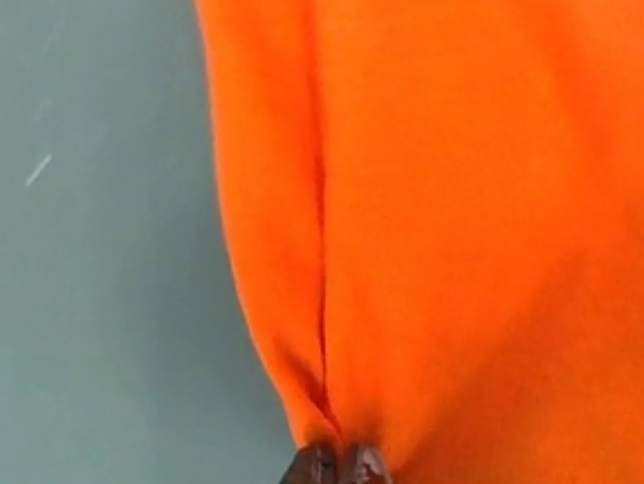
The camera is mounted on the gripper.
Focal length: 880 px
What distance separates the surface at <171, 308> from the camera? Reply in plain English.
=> From the viewpoint of this photo, the surface at <171, 308> is 14.6 cm away.
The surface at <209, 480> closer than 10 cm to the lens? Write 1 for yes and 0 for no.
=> 0
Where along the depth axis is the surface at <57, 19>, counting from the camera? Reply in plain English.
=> The camera depth at the surface at <57, 19> is 13.8 cm.
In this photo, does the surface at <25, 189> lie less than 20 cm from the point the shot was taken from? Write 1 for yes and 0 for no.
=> 1
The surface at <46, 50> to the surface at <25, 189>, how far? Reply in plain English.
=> The Euclidean distance from the surface at <46, 50> to the surface at <25, 189> measures 2.2 cm.
